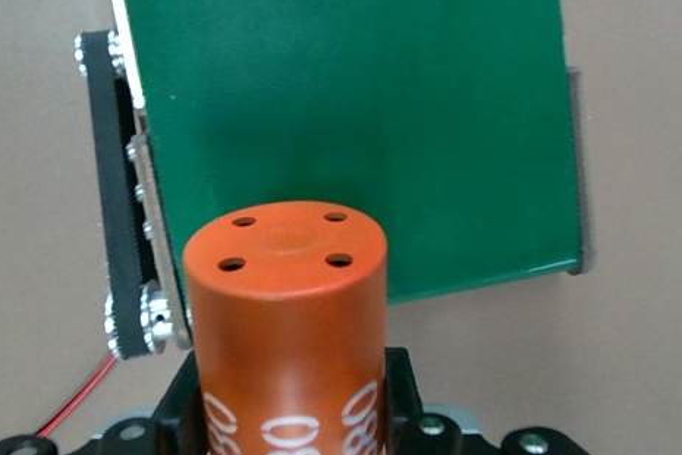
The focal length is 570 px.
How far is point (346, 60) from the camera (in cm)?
19.6
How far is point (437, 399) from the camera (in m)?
0.290
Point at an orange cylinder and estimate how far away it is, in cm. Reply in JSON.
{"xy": [286, 276], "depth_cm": 11.4}
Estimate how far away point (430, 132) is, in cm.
20.2
